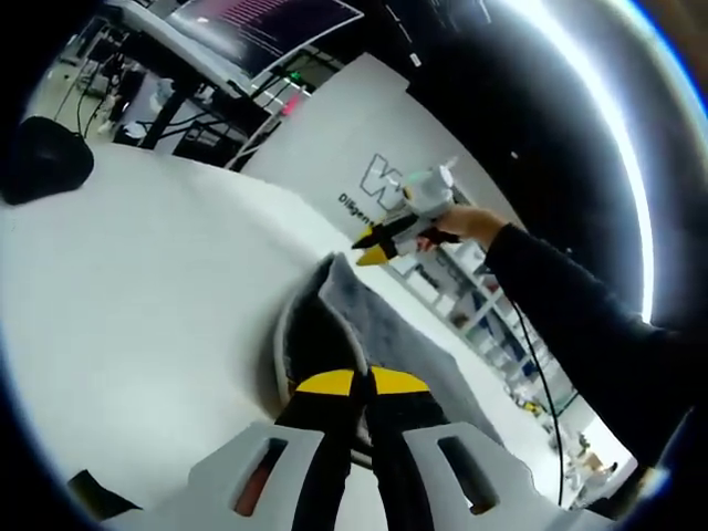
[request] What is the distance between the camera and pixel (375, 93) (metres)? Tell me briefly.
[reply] From the lens, pixel (375, 93) is about 2.309 m away.
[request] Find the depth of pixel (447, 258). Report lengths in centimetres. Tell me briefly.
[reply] The range from the camera to pixel (447, 258) is 294.8 cm.
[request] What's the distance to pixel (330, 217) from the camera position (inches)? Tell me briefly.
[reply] From the lens, pixel (330, 217) is about 107.7 in away.
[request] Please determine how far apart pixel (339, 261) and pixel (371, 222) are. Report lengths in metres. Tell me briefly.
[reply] The distance from pixel (339, 261) to pixel (371, 222) is 2.495 m.
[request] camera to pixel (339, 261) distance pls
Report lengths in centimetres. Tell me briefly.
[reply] Pixel (339, 261) lies at roughly 34.8 cm from the camera.
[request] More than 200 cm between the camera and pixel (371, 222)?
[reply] yes
